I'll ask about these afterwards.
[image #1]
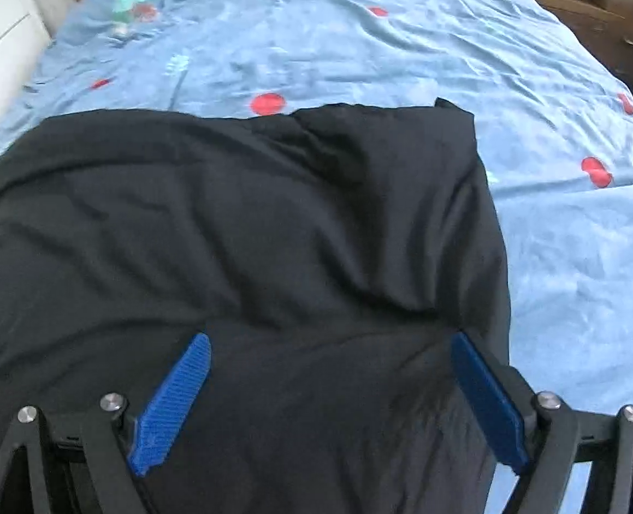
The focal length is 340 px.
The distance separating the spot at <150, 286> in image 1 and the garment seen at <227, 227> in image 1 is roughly 5 cm.
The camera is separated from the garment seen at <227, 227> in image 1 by 15 cm.
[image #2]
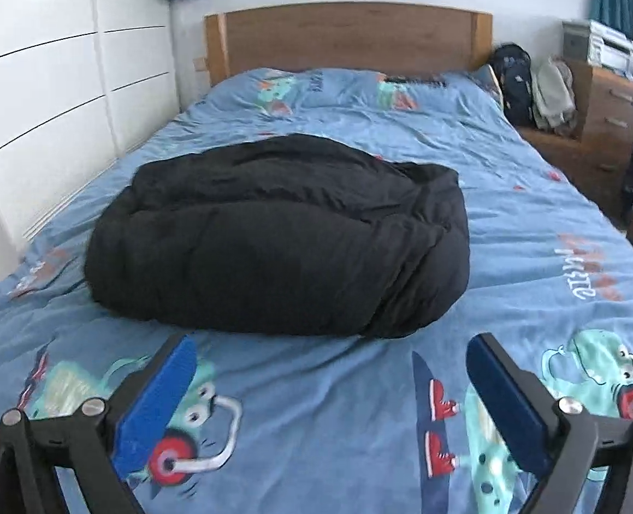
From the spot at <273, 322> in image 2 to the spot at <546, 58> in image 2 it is 205 cm.
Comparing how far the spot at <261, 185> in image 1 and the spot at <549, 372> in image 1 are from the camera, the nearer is the spot at <261, 185> in image 1.
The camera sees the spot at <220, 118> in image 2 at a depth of 129 cm.
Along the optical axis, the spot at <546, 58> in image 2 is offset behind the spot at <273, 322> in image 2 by 95 cm.
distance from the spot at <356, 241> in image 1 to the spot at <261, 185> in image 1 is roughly 6 cm
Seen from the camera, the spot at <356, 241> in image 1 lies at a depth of 16 cm.
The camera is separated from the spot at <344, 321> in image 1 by 15 cm.
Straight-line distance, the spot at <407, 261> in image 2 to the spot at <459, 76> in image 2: 148 cm.
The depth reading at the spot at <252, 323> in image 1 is 15 cm.
